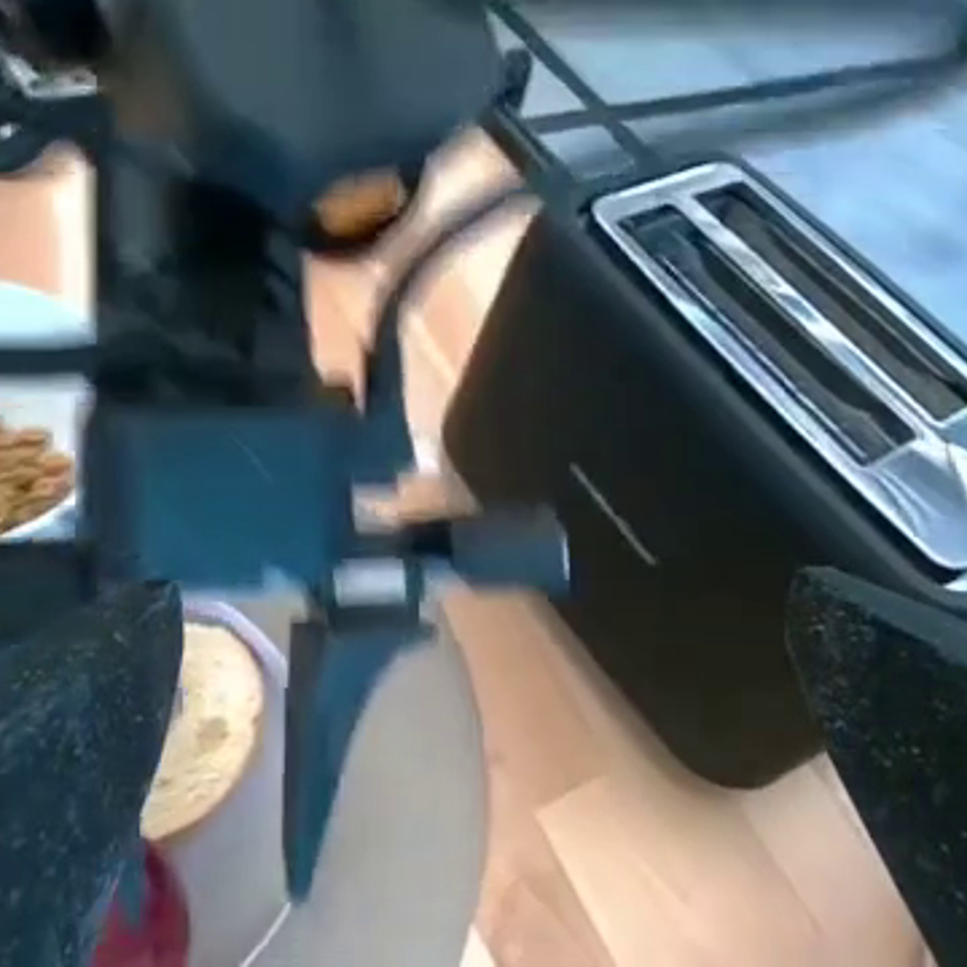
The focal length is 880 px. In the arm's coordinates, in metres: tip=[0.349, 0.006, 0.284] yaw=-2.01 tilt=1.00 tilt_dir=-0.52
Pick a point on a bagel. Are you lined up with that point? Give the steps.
Bagel: pixel (197, 726)
Spot straight below the gripper: below the image
Gap right in the image ≈ -0.062 m
Gap up in the image ≈ 0.089 m
Image right, in the arm's axes = (cos(yaw), sin(yaw)) = (cos(-2.01), sin(-2.01)) = (-0.425, -0.905)
Image up, in the arm's axes = (-sin(yaw), cos(yaw)) = (0.905, -0.425)
Move = gap right × image right + gap up × image up = -0.062 × (-0.425, -0.905) + 0.089 × (0.905, -0.425) = (0.107, 0.018) m
Goal = tip + move = (0.349, 0.006) + (0.107, 0.018) = (0.456, 0.024) m
Distance to move = √(0.107² + 0.018²) = 0.109 m
Lined up (within 0.02 m)? 0.109 ≥ 0.02, so no
